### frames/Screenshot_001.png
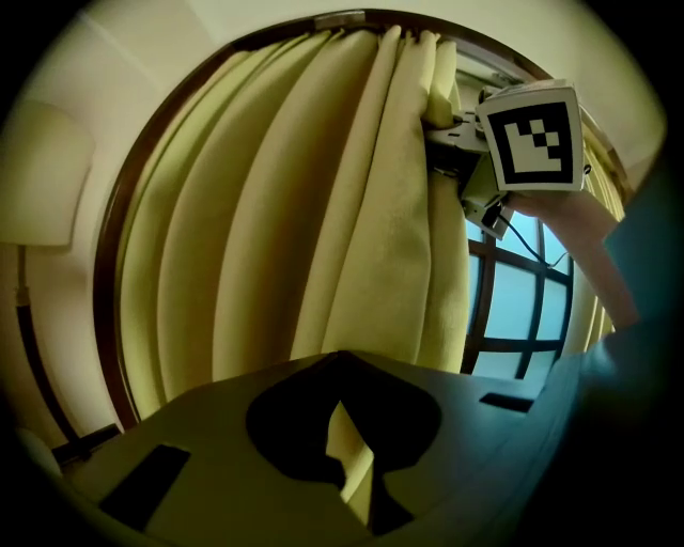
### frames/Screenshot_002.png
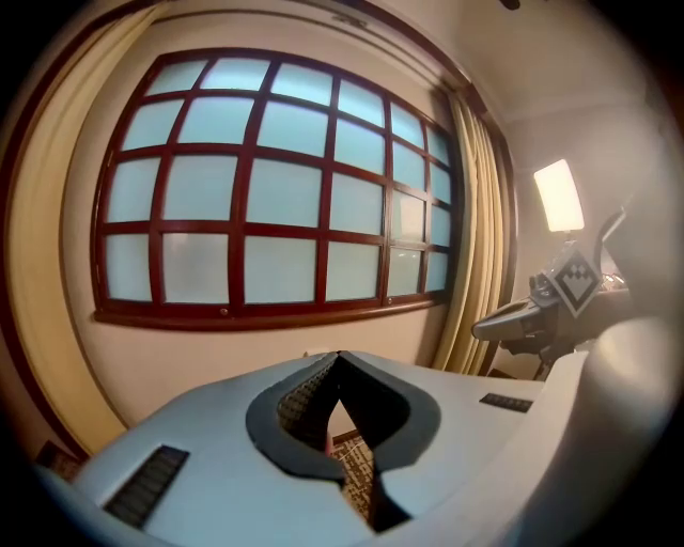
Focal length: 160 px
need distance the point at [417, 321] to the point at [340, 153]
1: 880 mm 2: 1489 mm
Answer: 1
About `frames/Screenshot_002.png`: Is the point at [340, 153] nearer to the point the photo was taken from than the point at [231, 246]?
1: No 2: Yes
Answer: 1
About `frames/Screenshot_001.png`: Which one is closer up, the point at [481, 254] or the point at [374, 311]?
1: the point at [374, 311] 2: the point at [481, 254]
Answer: 1
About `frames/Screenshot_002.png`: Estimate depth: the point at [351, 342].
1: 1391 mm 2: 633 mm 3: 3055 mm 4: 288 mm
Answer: 2
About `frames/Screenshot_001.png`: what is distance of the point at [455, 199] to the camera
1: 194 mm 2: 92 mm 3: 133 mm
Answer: 3
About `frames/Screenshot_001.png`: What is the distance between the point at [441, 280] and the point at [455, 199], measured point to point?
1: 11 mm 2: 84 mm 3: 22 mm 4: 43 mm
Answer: 2
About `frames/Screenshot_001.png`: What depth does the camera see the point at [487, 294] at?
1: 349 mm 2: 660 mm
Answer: 1
